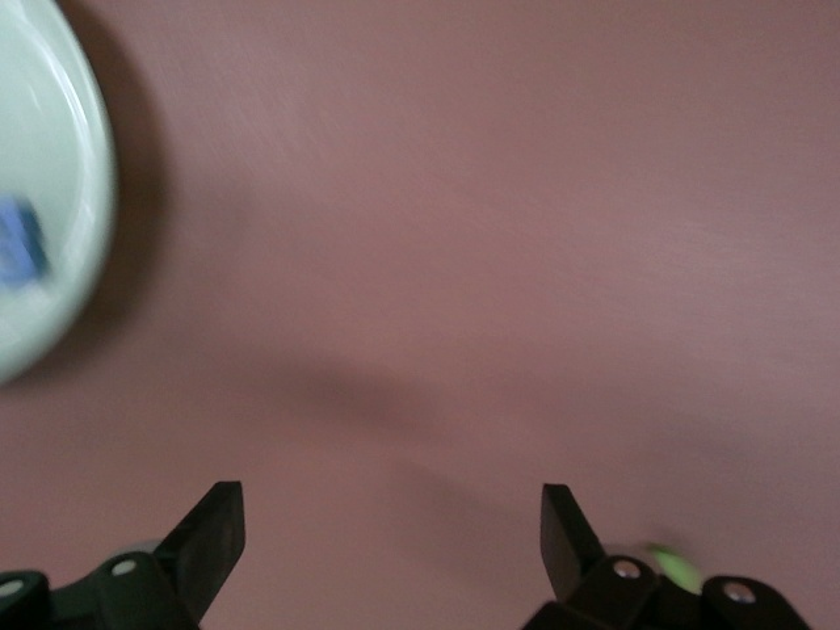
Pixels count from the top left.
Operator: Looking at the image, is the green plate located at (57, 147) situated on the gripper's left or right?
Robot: Left.
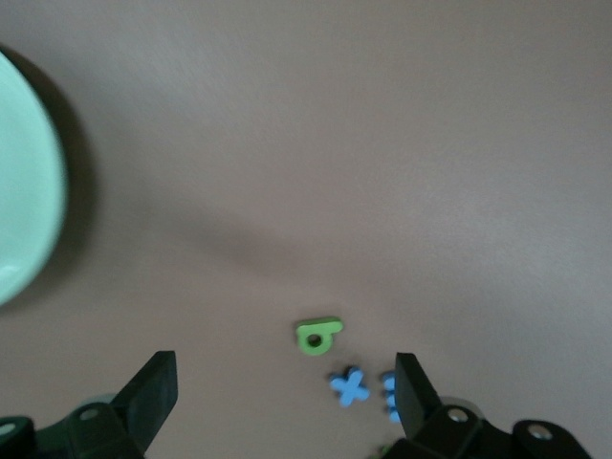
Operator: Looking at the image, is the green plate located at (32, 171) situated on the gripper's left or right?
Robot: Left.
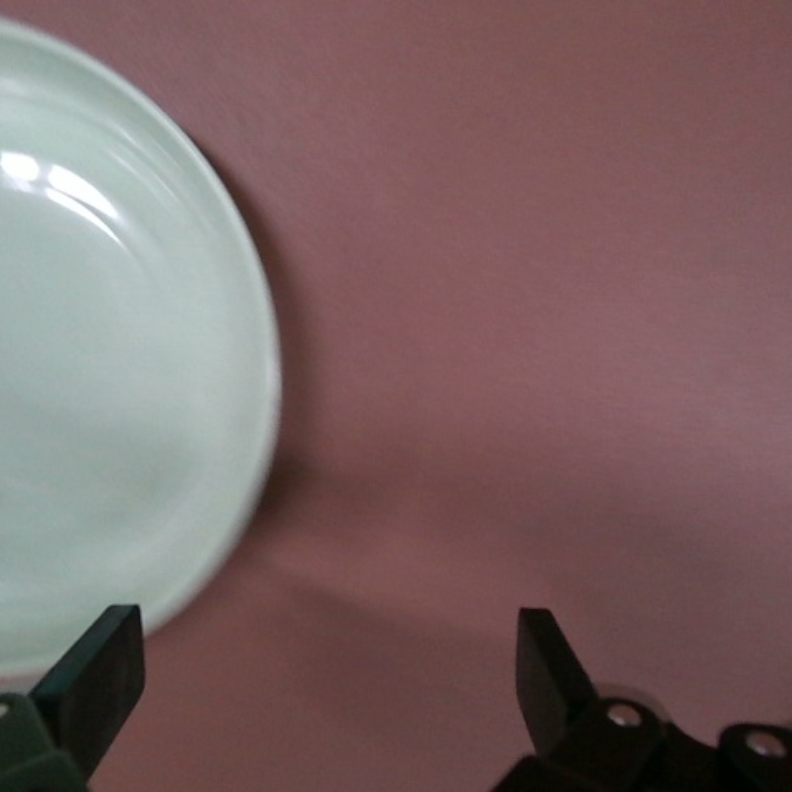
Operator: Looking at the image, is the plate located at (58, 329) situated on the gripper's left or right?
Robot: Left.
